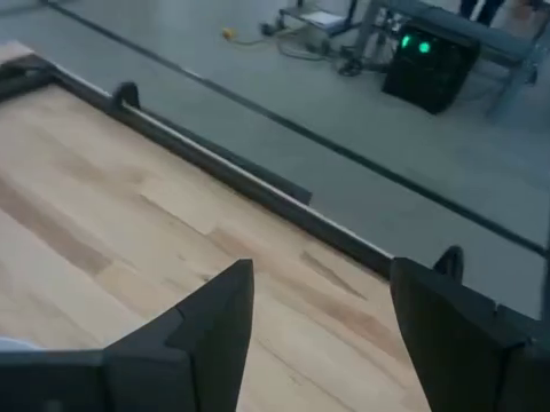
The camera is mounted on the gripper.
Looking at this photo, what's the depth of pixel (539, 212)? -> Seen from the camera, pixel (539, 212) lies at a depth of 2.0 m.
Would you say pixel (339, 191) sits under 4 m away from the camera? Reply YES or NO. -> YES
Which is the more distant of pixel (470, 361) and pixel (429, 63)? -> From the camera's viewpoint, the farther of pixel (470, 361) and pixel (429, 63) is pixel (429, 63).
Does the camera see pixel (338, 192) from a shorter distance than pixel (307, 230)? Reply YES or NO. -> NO
